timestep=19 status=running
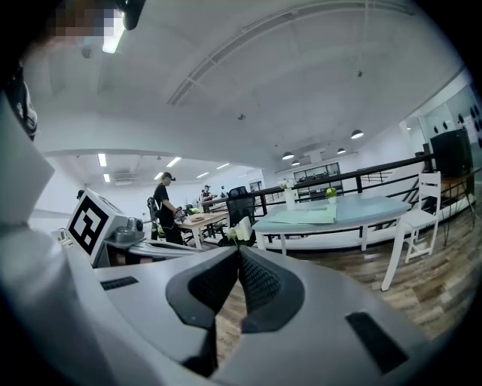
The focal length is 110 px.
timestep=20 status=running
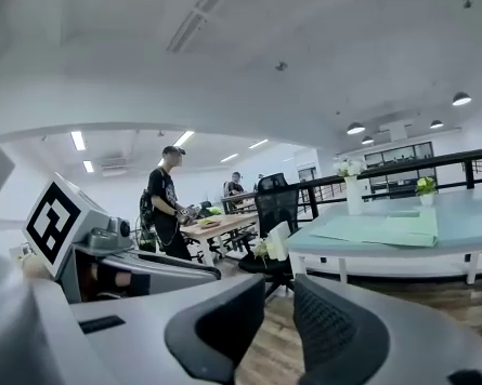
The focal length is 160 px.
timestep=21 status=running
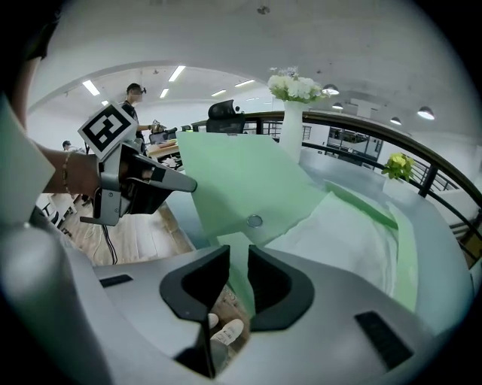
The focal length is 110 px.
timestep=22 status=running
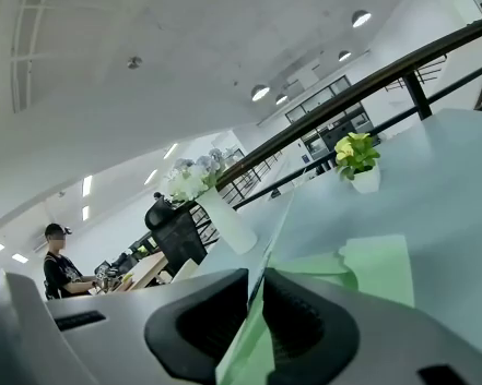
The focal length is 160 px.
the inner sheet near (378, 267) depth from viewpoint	0.17 metres
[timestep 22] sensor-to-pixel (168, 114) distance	3.08 metres
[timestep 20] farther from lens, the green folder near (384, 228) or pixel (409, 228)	the green folder near (384, 228)
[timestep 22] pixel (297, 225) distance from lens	0.47 metres
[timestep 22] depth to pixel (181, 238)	1.21 metres
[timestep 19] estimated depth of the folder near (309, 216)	0.79 metres
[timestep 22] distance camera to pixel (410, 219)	0.21 metres
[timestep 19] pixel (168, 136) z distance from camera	2.10 metres
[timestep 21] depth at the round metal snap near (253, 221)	0.19 metres
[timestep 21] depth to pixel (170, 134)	2.44 metres
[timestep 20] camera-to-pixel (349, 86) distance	3.17 metres
